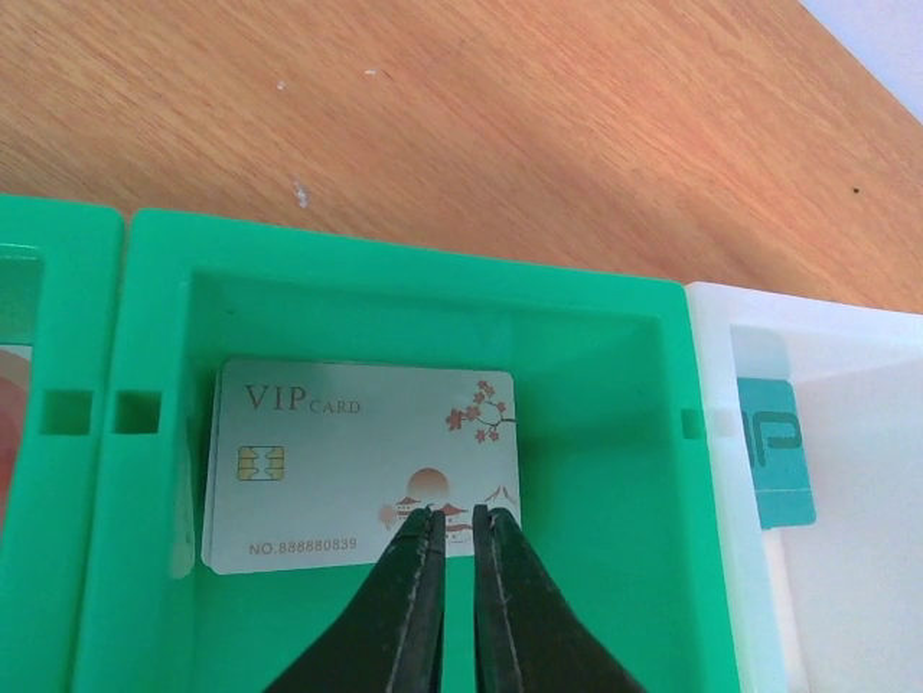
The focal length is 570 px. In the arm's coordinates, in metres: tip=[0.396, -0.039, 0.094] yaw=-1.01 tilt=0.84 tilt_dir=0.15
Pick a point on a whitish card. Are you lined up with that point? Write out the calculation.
Whitish card: at (332, 451)
Going straight down, the gripper lands at: (367, 531)
Gap right in the picture ≈ -0.012 m
Gap up in the picture ≈ 0.020 m
Picture right, in the arm's axes = (cos(yaw), sin(yaw)) = (cos(-1.01), sin(-1.01)) = (0.532, -0.847)
Picture up, in the arm's axes = (-sin(yaw), cos(yaw)) = (0.847, 0.532)
Move = gap right × picture right + gap up × picture up = -0.012 × (0.532, -0.847) + 0.020 × (0.847, 0.532) = (0.011, 0.021) m
Target = tip + move = (0.396, -0.039) + (0.011, 0.021) = (0.407, -0.018) m
Length of the move = √(0.011² + 0.021²) = 0.024 m
Lined up (within 0.02 m)? 0.024 ≥ 0.02, so no
